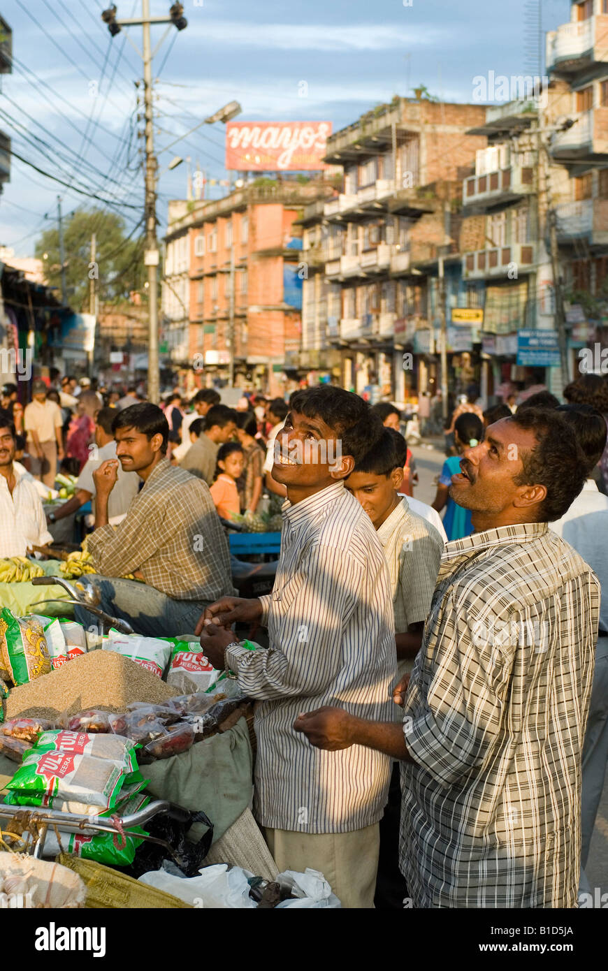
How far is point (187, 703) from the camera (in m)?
4.109
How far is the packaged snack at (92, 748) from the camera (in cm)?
337.1
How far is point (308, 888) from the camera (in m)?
3.270
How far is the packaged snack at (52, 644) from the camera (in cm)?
464.8
